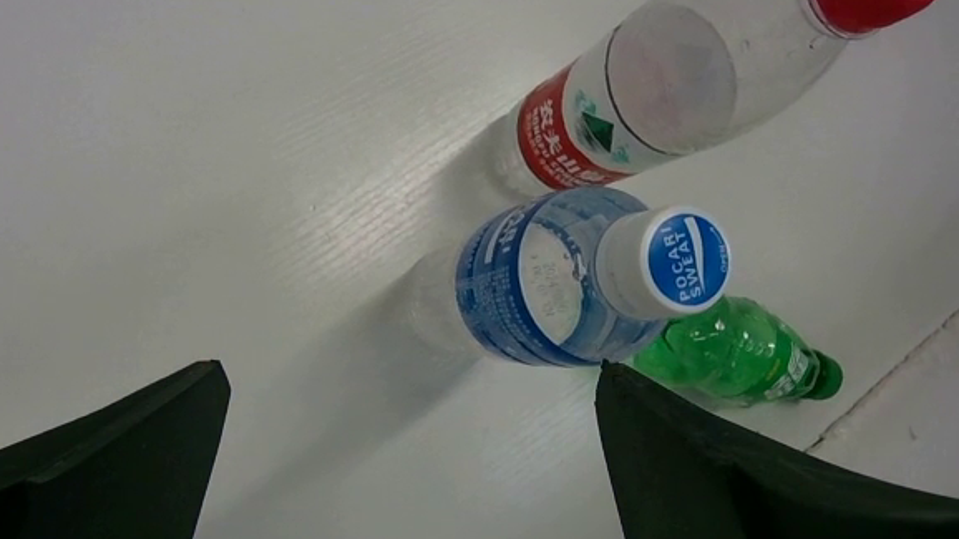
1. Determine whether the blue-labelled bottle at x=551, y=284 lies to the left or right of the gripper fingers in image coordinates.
right
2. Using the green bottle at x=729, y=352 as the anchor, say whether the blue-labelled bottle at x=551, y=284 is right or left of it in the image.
left
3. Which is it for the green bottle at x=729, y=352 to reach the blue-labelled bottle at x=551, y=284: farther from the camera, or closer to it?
closer
